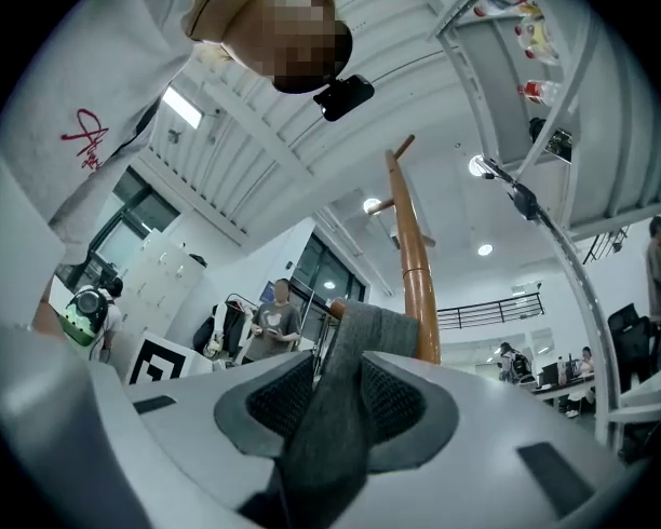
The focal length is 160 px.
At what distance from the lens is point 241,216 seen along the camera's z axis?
2598 mm

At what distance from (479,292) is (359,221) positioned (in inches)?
183.86

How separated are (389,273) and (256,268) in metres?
4.998

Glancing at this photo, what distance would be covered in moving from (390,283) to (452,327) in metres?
2.951

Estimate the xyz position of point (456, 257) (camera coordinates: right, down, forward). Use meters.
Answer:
(4.489, -0.282, 4.953)

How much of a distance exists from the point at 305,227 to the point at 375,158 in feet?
10.811

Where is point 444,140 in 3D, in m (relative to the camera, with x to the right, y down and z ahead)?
(0.923, -1.021, 0.982)

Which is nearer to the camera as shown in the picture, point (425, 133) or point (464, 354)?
point (425, 133)

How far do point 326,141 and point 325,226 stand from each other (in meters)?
3.351

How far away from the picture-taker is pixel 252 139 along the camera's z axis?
1.535 m

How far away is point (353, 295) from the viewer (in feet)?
18.940

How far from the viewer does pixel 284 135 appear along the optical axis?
1.458m

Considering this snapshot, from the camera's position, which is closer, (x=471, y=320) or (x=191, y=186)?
(x=191, y=186)

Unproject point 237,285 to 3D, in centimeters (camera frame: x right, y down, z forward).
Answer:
(-169.3, 37.3, 269.8)

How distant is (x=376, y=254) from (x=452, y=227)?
2.643 m

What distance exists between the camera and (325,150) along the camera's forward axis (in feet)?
4.948

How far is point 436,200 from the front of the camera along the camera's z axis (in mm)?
3730

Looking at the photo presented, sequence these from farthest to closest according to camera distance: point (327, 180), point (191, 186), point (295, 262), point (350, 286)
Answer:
point (350, 286)
point (295, 262)
point (191, 186)
point (327, 180)

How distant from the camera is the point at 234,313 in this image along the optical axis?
2333 mm

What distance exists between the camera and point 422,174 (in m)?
3.354

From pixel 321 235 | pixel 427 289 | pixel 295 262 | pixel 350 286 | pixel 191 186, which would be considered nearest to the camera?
pixel 427 289

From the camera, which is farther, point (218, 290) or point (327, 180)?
point (218, 290)

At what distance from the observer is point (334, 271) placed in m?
5.262
